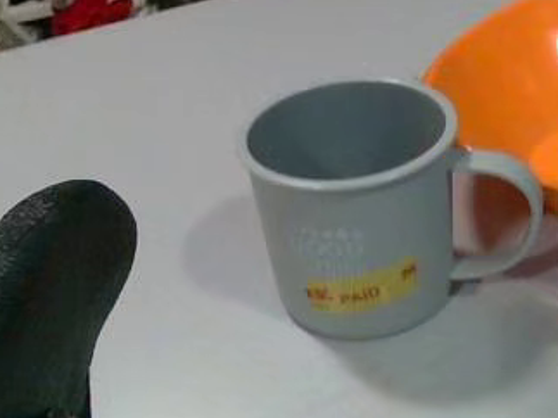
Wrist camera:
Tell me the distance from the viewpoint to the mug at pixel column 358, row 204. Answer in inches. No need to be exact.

9 in.

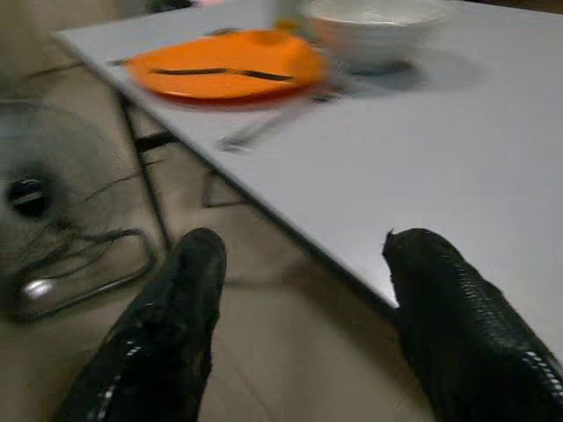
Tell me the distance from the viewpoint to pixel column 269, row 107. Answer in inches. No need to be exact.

14 in.

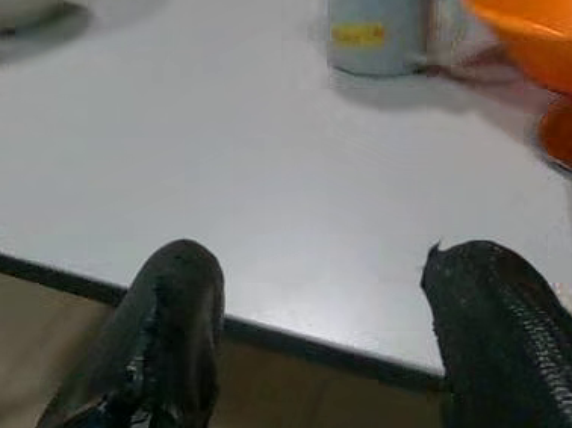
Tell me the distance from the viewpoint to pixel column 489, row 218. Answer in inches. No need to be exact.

12 in.

